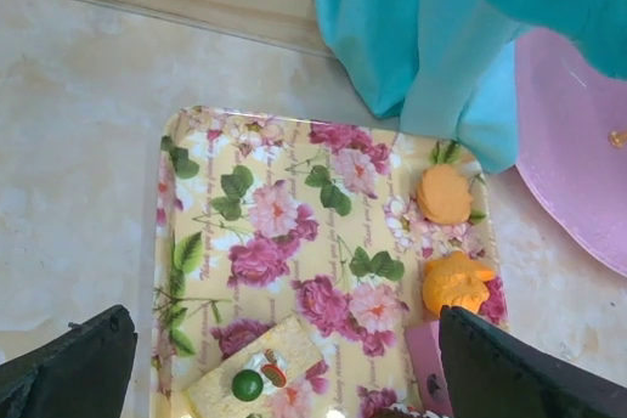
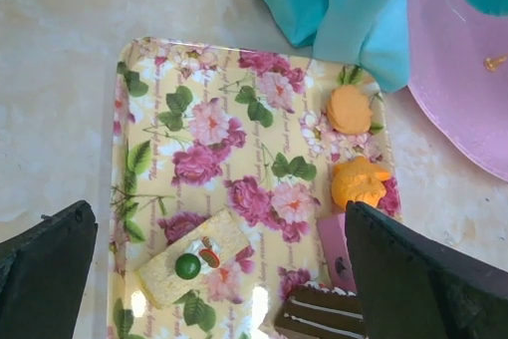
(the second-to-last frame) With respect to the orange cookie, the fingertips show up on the left side of the frame.
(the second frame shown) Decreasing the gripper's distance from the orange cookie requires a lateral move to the right.
